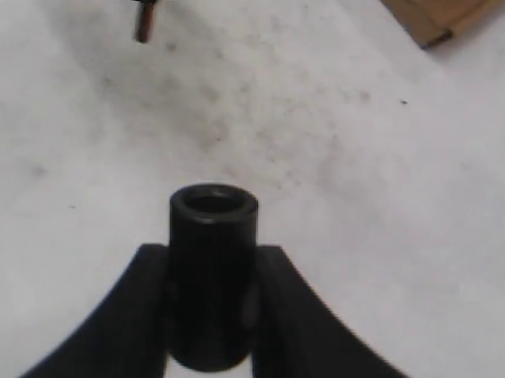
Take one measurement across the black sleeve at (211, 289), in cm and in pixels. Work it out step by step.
True size ≈ 3.7 cm
Endpoints: (211, 371), (213, 184)
Size in pixels = √((213 − 211)² + (371 − 184)²) = 187 px
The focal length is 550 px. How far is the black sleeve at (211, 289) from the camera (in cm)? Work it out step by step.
Distance from the camera = focal length × true size ÷ size in pixels = 550 × 3.7 ÷ 187 = 10.9 cm
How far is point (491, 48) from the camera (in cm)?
45.6
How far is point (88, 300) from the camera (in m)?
0.382
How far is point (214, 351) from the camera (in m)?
0.110
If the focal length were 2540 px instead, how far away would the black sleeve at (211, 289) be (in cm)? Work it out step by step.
Distance from the camera = focal length × true size ÷ size in pixels = 2540 × 3.7 ÷ 187 = 50.3 cm
